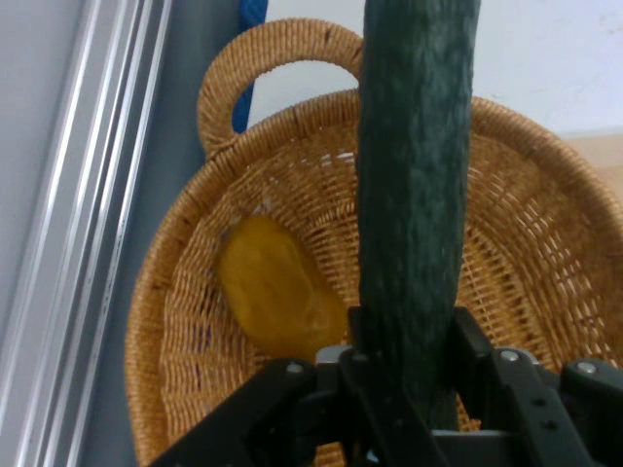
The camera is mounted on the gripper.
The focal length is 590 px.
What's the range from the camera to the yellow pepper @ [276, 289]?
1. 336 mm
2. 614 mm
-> 1
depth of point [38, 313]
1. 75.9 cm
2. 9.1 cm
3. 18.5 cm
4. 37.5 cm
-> 4
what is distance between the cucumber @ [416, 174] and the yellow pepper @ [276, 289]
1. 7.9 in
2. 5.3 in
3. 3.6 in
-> 1
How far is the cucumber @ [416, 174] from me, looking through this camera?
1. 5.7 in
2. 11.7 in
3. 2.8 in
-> 1
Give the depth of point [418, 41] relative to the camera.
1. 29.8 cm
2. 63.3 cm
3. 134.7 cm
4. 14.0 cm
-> 4
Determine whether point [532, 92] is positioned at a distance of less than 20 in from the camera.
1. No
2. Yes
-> 2
